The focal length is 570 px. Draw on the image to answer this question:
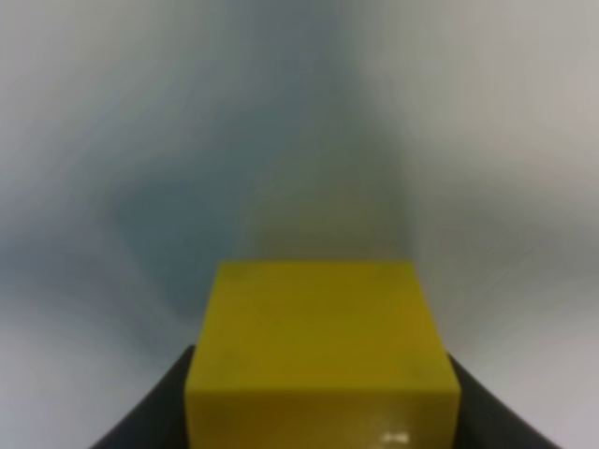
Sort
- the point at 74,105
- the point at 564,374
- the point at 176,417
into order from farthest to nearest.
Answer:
the point at 564,374
the point at 74,105
the point at 176,417

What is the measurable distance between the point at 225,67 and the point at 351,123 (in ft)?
0.09

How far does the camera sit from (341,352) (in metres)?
0.09

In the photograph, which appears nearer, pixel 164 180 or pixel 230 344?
pixel 230 344

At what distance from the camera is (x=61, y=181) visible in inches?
4.60

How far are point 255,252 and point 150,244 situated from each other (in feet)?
0.07

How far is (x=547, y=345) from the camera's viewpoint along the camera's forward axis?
0.13 meters

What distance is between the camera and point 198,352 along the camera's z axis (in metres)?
0.09

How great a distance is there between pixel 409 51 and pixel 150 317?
7.9cm

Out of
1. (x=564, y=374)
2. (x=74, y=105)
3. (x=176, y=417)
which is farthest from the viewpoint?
(x=564, y=374)

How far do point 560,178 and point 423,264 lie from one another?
3.2cm

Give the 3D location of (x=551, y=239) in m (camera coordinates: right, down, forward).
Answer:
(0.052, 0.002, 0.120)

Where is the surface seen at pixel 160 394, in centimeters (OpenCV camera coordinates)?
(-2.5, 2.8, 9.7)

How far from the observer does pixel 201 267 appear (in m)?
0.12

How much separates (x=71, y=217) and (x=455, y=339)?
0.289 feet

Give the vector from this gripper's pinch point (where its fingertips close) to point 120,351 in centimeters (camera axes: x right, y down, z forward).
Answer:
(-4.6, -0.2, 0.9)

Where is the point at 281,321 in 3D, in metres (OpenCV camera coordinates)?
(-0.004, 0.016, 0.100)

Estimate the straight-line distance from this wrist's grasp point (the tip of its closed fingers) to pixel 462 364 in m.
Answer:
0.04

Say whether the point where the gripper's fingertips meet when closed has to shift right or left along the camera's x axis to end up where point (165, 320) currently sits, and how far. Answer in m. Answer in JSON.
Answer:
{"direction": "left", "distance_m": 0.035}

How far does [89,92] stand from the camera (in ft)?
0.36

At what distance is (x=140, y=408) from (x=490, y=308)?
0.08 meters

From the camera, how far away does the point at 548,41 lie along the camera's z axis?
105 mm

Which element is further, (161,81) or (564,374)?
(564,374)

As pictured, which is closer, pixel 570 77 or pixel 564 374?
pixel 570 77

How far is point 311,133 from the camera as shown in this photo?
0.368 ft

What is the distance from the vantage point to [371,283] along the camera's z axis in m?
0.11
